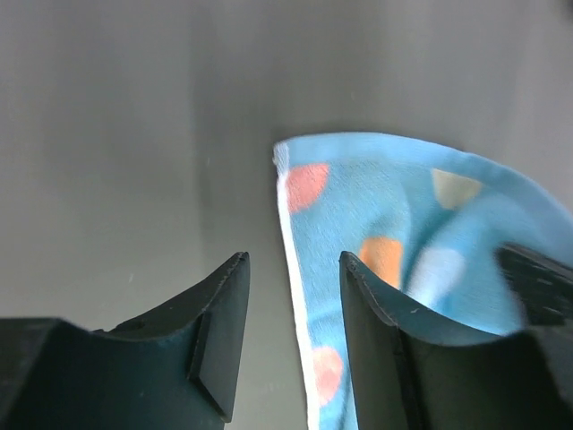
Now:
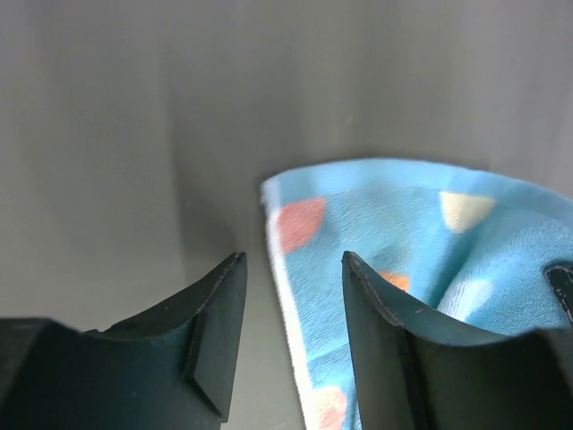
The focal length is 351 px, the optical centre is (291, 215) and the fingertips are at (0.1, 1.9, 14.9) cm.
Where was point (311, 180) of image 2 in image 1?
[317, 147]
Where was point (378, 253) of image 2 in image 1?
[375, 220]
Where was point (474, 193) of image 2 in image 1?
[463, 173]
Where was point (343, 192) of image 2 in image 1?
[345, 160]
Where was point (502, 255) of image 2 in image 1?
[477, 231]
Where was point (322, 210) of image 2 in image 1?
[326, 175]
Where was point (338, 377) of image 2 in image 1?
[336, 339]
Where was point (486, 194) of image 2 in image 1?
[474, 176]
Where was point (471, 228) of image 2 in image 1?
[458, 205]
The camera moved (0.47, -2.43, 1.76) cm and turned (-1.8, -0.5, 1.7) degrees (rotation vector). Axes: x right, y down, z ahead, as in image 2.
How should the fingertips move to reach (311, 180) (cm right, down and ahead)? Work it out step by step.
In image 1: (317, 147)
Lens distortion: small
With the camera's turn undone = (317, 147) rotated by (1.8, 0.5, -1.7) degrees = (318, 135)
Disparity in y = 135 − 180 = -45 px
Pixels from centre = 135 − 215 = -80 px
Depth = (focal length × move down − pixels from centre × move ahead) ÷ disparity = (351 × (-2.43) − (-80) × 1.76) ÷ (-45) = (-852.93 − (-140.8)) ÷ (-45) = -712.13 ÷ (-45) = 15.8 cm
Right of the camera = (x − centre x) × depth ÷ focal length = (311 − 291) × 15.8 ÷ 351 = 0.9 cm
Down from the camera = (y − centre y) × depth ÷ focal length = (180 − 215) × 15.8 ÷ 351 = -1.6 cm
From the fingertips = (right, down, depth) − fingertips = (0.9, -1.6, 15.8) − (0.1, 1.9, 14.9) = (0.8, -3.5, 0.9) cm
Between the fingers? no
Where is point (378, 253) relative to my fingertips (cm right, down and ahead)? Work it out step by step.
In image 1: (375, 220)
Lens distortion: small
With the camera's turn undone = (375, 220) rotated by (1.8, 0.5, -1.7) degrees = (378, 206)
Disparity in y = 206 − 253 = -47 px
Pixels from centre = 206 − 215 = -9 px
Depth = (focal length × move down − pixels from centre × move ahead) ÷ disparity = (351 × (-2.43) − (-9) × 1.76) ÷ (-47) = (-852.93 − (-15.84)) ÷ (-47) = -837.09 ÷ (-47) = 17.8 cm
Right of the camera = (x − centre x) × depth ÷ focal length = (378 − 291) × 17.8 ÷ 351 = 4.4 cm
Down from the camera = (y − centre y) × depth ÷ focal length = (253 − 215) × 17.8 ÷ 351 = 1.9 cm
From the fingertips = (right, down, depth) − fingertips = (4.4, 1.9, 17.8) − (0.1, 1.9, 14.9) = (4.3, 0.0, 2.9) cm
Between the fingers? no
